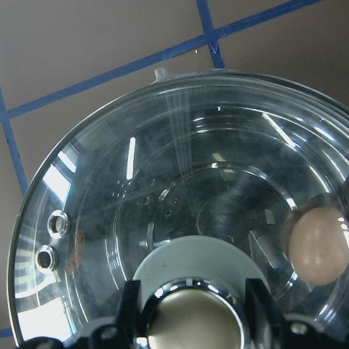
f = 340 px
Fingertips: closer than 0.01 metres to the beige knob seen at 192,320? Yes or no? no
